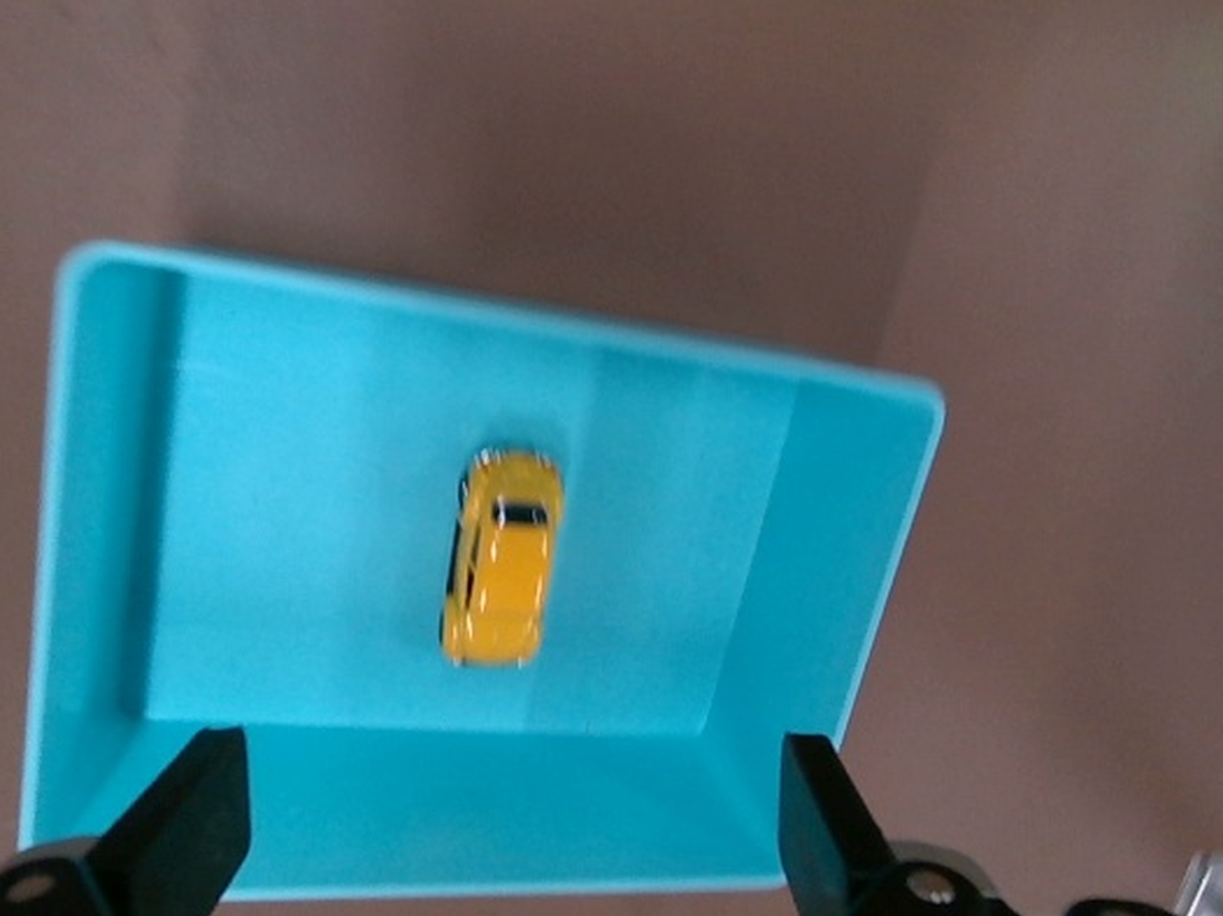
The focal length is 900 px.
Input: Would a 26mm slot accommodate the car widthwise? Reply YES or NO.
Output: NO
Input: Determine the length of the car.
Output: 101mm
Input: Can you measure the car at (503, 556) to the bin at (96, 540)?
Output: 157mm
